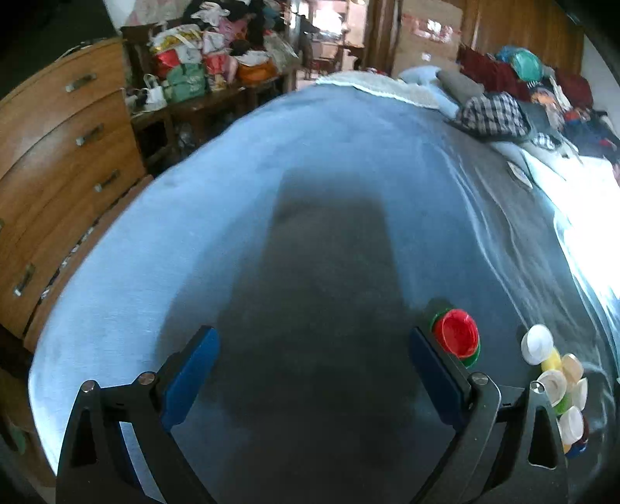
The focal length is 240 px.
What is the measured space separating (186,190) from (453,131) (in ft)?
2.035

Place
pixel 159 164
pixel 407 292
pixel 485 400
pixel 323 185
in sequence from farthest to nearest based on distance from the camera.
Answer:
pixel 159 164
pixel 323 185
pixel 407 292
pixel 485 400

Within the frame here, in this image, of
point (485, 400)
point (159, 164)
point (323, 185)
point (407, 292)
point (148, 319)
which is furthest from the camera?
point (159, 164)

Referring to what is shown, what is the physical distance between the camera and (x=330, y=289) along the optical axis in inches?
5.74

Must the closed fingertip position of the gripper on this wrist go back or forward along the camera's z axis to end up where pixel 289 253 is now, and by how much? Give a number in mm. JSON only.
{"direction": "forward", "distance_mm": 30}

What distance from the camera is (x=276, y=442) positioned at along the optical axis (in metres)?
0.087

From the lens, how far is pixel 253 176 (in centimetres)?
21.8

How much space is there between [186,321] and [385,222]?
0.167 meters

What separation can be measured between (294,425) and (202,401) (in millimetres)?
47

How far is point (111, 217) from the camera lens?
579 millimetres

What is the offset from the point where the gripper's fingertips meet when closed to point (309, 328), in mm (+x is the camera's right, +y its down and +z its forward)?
(0, 2, -3)

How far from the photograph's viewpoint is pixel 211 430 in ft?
0.285

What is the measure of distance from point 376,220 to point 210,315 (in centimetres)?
14.5

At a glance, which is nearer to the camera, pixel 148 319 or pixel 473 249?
pixel 148 319

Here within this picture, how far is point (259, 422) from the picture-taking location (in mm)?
93

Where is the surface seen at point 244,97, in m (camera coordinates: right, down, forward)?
(-0.346, -0.865, 0.994)

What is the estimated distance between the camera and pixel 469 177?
29.1cm

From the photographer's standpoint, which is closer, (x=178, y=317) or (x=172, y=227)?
(x=178, y=317)

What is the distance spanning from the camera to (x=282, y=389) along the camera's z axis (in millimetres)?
105

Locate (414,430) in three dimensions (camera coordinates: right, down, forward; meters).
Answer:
(0.053, 0.087, 0.092)

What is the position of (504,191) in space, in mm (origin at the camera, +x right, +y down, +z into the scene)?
(332, -121, 295)

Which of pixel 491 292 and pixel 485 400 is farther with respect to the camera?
pixel 491 292

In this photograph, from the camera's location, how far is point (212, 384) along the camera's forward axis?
0.102 m

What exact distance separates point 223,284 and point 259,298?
25 millimetres

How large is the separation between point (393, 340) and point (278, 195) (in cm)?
14.7

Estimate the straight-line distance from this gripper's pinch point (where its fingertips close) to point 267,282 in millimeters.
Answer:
38

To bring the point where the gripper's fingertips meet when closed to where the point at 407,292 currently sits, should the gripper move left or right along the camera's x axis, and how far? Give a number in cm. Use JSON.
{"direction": "right", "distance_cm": 6.5}
